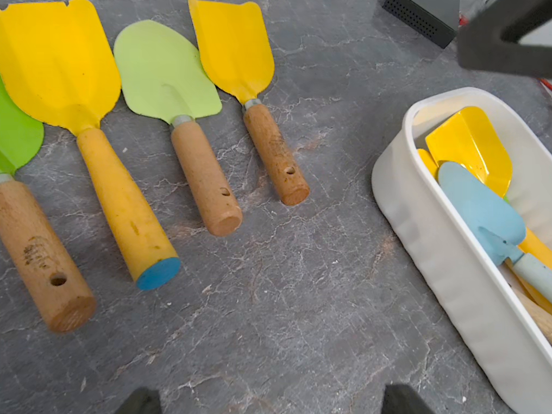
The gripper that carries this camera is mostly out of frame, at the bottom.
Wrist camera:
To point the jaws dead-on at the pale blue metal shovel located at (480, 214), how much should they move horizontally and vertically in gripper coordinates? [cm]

right: 18.9 cm, down: 6.9 cm

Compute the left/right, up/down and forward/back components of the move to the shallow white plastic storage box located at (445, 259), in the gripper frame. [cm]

right: 12.7 cm, down: 6.4 cm, forward: 15.2 cm

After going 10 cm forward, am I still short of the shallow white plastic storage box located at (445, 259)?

yes

